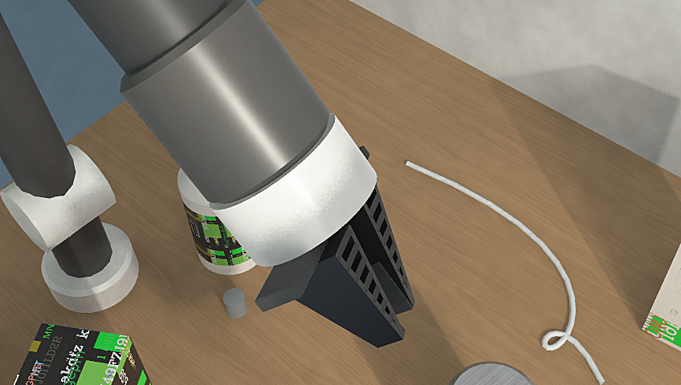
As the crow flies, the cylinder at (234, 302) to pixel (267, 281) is 44.4 cm.
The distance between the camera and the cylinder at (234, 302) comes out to 76.5 cm.
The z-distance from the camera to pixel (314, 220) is 32.6 cm.
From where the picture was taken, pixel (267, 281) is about 33.0 cm away.
